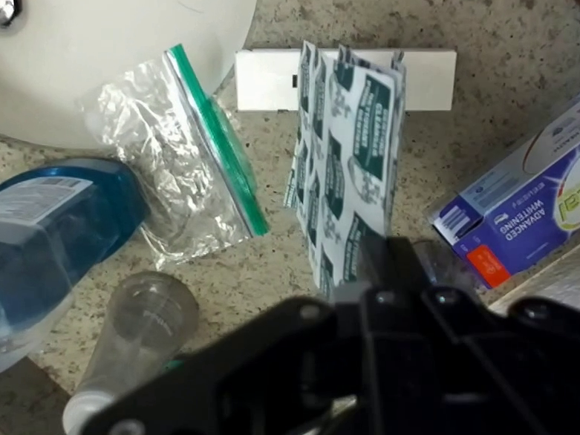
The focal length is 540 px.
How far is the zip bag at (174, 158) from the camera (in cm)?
43.8
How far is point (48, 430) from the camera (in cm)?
47.0
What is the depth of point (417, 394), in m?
0.088
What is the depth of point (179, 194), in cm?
45.3
